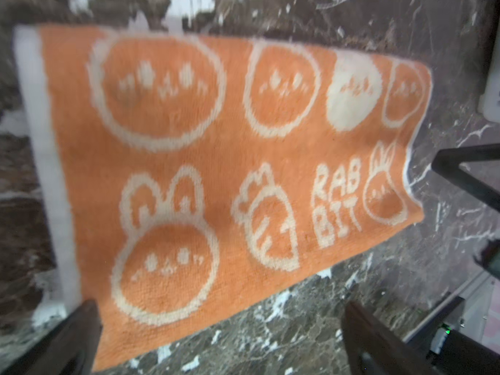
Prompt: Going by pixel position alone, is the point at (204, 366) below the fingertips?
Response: Yes

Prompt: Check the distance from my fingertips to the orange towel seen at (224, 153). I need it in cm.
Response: About 6.4 cm

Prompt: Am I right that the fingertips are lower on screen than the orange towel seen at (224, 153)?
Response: Yes

